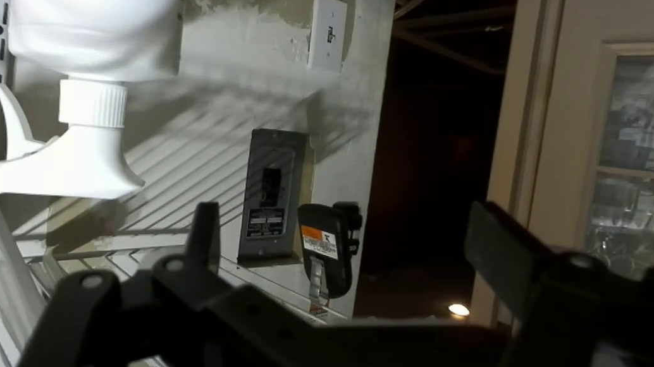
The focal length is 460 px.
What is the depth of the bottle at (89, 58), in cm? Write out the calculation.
Physical size ≈ 7.6 cm
Opposite edges: (9, 47), (177, 72)
Apparent size = √((177 − 9)² + (72 − 47)²) = 170 px
Distance from the camera = focal length × physical size / apparent size = 460 × 7.6 / 170 = 20.6 cm
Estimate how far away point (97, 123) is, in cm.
22.1
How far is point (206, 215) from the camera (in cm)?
14.4
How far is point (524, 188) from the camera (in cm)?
134.1
